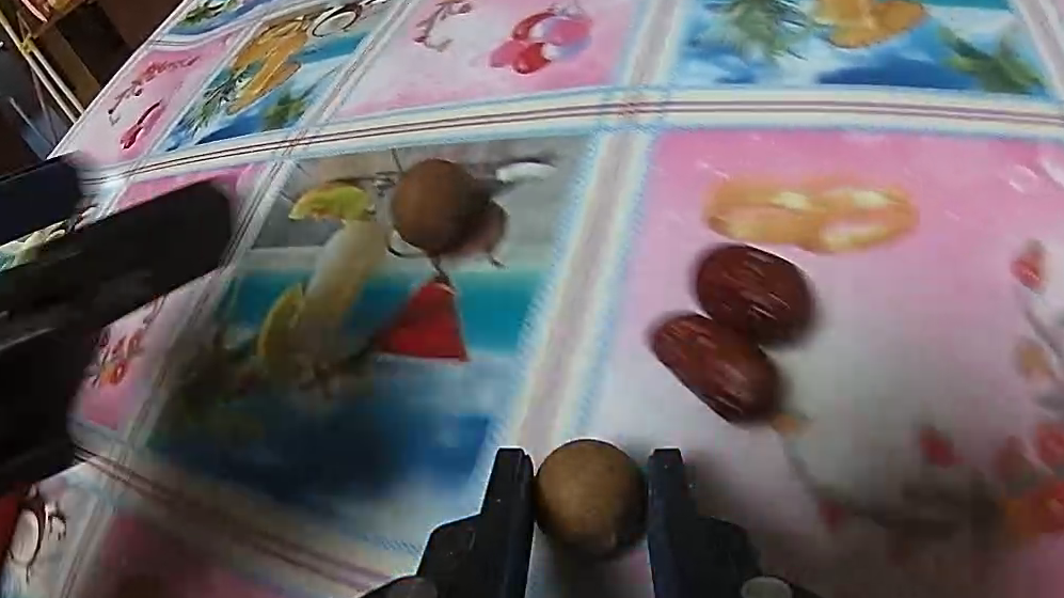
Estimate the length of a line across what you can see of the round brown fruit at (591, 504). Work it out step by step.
Physical size: about 2.1 cm
Edges: (591, 439), (591, 556)
Apparent size = 556 - 439 = 117 px
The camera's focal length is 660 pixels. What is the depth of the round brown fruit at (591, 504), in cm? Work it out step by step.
Distance from the camera = focal length * physical size / apparent size = 660 * 2.1 / 117 = 11.8 cm
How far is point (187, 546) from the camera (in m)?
0.14
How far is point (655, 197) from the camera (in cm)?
16.9
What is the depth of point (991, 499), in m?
0.10
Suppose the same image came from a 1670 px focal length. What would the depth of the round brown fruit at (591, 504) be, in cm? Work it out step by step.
Distance from the camera = focal length * physical size / apparent size = 1670 * 2.1 / 117 = 30.0 cm
